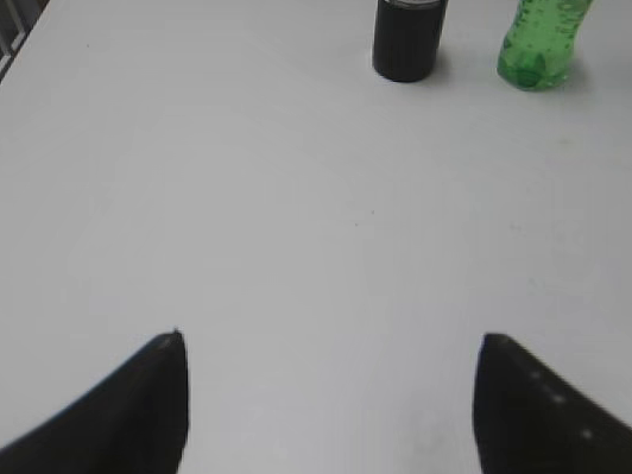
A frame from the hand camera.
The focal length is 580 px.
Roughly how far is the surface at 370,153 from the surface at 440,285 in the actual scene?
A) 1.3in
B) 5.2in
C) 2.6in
B
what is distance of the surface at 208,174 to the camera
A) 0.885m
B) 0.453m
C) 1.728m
B
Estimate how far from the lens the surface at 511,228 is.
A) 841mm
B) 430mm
B
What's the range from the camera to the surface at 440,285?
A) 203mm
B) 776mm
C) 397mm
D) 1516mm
C
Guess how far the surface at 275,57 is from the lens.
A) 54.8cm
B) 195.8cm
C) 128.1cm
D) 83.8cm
A
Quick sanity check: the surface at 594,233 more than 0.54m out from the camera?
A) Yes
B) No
B
